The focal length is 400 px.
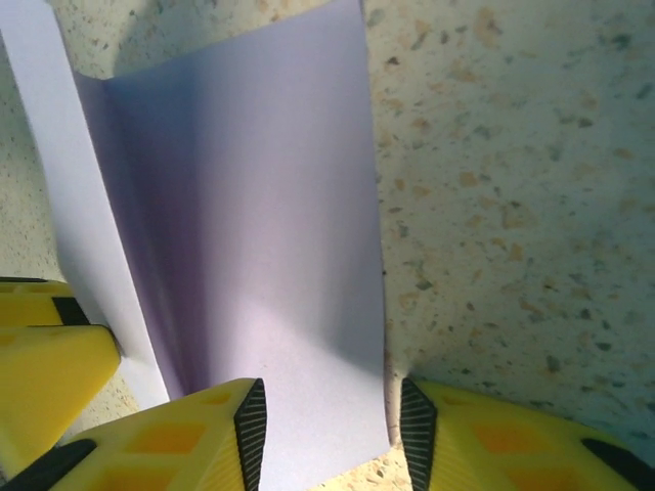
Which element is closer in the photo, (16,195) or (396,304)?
(396,304)

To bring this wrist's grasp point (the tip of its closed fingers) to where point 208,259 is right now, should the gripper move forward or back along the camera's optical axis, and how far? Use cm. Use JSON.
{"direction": "forward", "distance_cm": 2.9}

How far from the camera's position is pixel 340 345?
0.102 meters

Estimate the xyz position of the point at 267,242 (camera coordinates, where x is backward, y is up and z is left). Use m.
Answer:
(-0.106, 0.002, 0.016)

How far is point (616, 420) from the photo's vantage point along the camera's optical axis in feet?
0.216

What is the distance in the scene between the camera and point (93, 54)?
0.440ft

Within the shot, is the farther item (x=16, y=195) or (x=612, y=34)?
(x=16, y=195)

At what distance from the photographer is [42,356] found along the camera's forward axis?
4.19 inches

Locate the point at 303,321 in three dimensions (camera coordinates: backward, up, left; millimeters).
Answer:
(-107, -19, 7)

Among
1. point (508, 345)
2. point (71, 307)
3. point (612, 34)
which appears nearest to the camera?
point (612, 34)

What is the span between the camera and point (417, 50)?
6.8 cm

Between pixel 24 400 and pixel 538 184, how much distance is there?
0.127 m

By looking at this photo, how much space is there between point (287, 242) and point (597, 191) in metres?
0.067

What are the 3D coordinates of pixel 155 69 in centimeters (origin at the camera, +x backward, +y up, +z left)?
(-11.5, 5.2, 5.0)

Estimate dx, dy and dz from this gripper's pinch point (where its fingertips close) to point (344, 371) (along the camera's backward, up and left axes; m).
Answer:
(-0.011, 0.003, -0.003)

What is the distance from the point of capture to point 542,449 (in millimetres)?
60

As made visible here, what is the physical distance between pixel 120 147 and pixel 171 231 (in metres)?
0.031

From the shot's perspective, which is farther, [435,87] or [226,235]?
[226,235]

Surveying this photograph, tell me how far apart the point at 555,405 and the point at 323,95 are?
0.074 metres

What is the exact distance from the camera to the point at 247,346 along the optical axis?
124mm

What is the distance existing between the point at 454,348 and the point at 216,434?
0.157ft

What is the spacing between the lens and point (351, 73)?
77mm

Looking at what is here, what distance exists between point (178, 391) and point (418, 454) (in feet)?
0.309

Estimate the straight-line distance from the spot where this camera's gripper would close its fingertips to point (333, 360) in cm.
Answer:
1.3

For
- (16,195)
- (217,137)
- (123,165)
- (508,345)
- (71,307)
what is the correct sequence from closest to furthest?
(508,345) → (217,137) → (123,165) → (71,307) → (16,195)

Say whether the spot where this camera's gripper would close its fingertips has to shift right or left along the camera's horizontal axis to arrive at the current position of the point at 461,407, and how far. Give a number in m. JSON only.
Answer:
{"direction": "right", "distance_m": 0.023}

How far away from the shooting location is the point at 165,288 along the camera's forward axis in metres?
0.137
